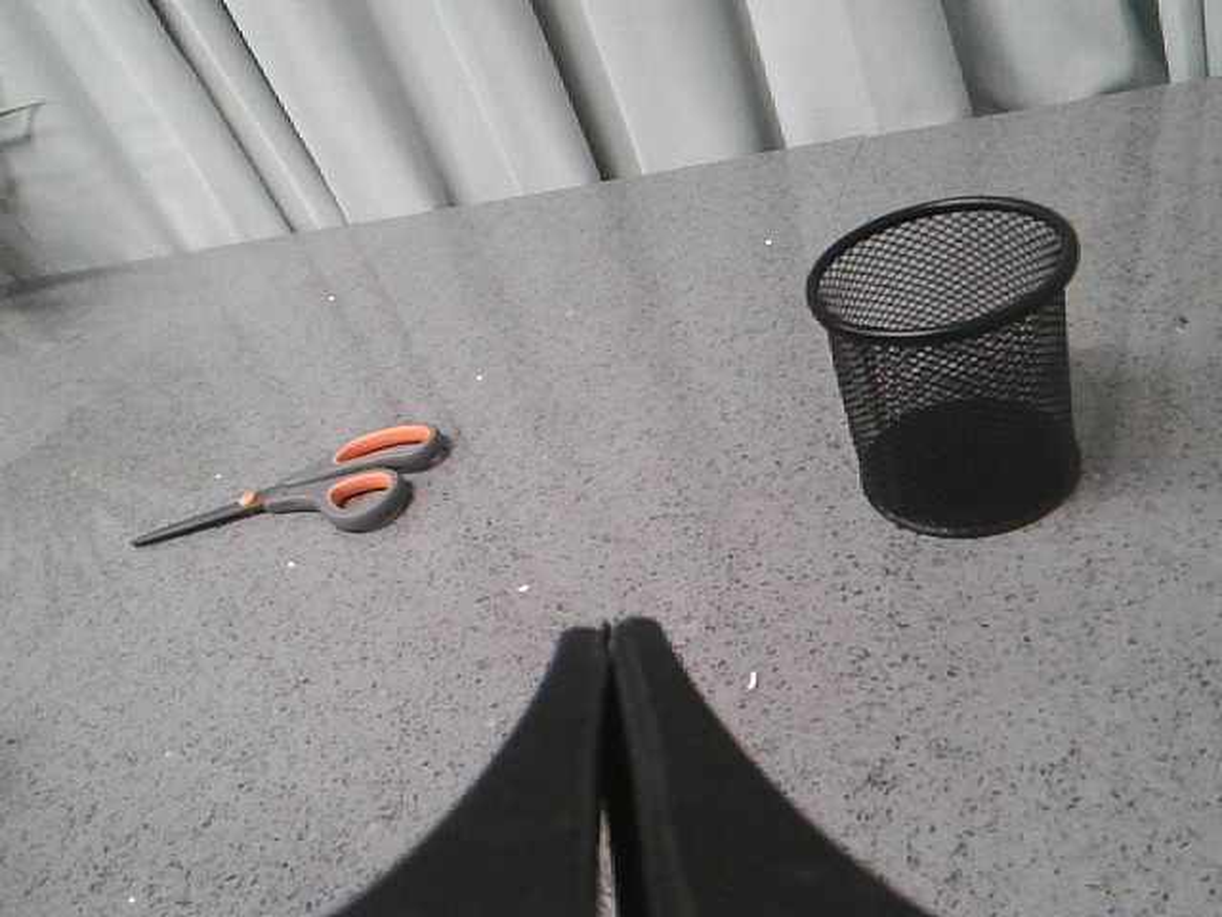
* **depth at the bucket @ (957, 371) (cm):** 30.2
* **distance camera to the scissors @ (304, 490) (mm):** 525
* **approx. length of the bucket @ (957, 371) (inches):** 5.0
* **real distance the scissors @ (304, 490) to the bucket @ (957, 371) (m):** 0.365
